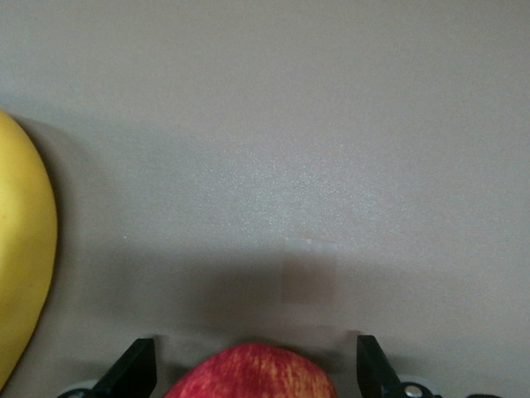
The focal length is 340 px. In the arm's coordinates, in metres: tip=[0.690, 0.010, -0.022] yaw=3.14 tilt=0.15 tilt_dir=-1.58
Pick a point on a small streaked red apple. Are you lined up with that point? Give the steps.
Small streaked red apple: at (249, 388)
Going straight down, the gripper lands at: (258, 344)
Error right in the image ≈ 0.001 m
Error up in the image ≈ 0.002 m
Image right, in the arm's axes = (cos(yaw), sin(yaw)) = (cos(3.14), sin(3.14)) = (-1.000, 0.002)
Image up, in the arm's axes = (-sin(yaw), cos(yaw)) = (-0.002, -1.000)
Move = error right · image right + error up · image up = 0.001 · (-1.000, 0.002) + 0.002 · (-0.002, -1.000) = (-0.001, -0.002) m
New position = tip + move = (0.690, 0.010) + (-0.001, -0.002) = (0.689, 0.008) m
Length of the move = √((-0.001)² + (-0.002)²) = 0.002 m
Lined up (within 0.02 m)? 0.002 < 0.02, so yes
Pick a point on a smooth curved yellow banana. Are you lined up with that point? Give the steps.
Smooth curved yellow banana: at (21, 256)
Going straight down, the gripper lands at: (258, 344)
Error right in the image ≈ -0.088 m
Error up in the image ≈ 0.047 m
Image right, in the arm's axes = (cos(yaw), sin(yaw)) = (cos(3.14), sin(3.14)) = (-1.000, 0.002)
Image up, in the arm's axes = (-sin(yaw), cos(yaw)) = (-0.002, -1.000)
Move = error right · image right + error up · image up = -0.088 · (-1.000, 0.002) + 0.047 · (-0.002, -1.000) = (0.088, -0.047) m
New position = tip + move = (0.690, 0.010) + (0.088, -0.047) = (0.778, -0.037) m
Length of the move = √(0.088² + (-0.047)²) = 0.100 m
Lined up (within 0.02 m)? 0.100 ≥ 0.02, so no
